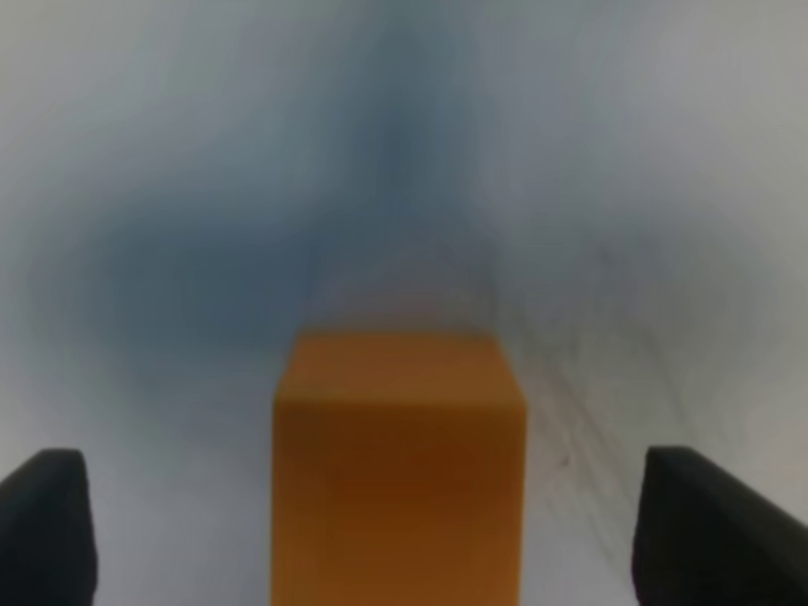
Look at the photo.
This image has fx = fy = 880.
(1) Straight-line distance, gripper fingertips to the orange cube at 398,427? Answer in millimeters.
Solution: The orange cube at 398,427 is 16 millimeters away.
